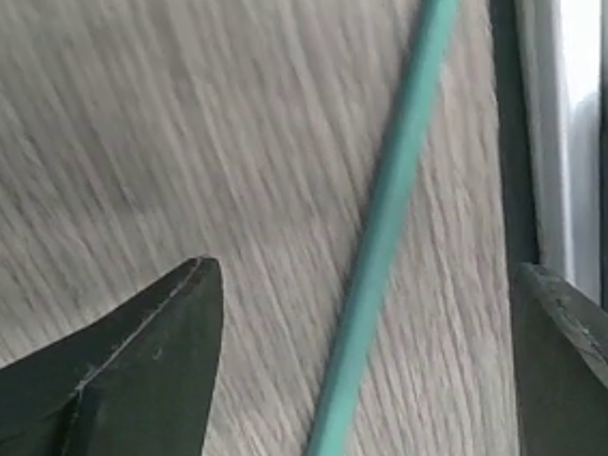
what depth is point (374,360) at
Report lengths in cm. Estimated at 20.5 centimetres.
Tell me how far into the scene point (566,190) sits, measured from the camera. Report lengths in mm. 197 millimetres or so.
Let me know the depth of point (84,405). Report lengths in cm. About 8.8 centimetres.
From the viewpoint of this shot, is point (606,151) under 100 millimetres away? No.
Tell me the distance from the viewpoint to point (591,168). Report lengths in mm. Maybe 195 millimetres.
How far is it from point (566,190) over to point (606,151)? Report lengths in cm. About 1.3 centimetres apart.
